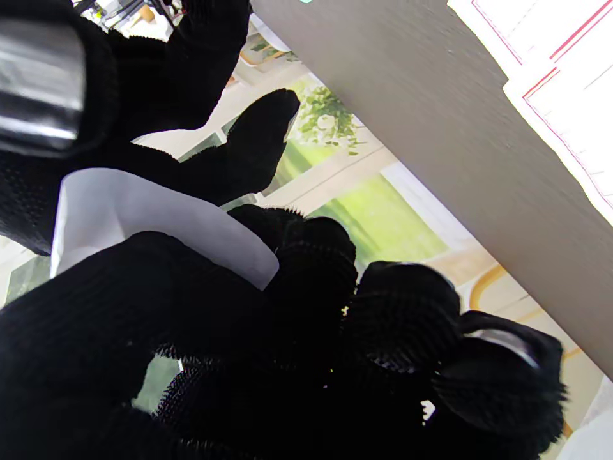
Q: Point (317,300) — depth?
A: 0.094 m.
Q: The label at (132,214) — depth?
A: 0.091 m.
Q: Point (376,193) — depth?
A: 0.538 m.
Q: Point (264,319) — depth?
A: 0.088 m.
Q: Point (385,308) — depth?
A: 0.081 m.
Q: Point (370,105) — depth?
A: 0.545 m.
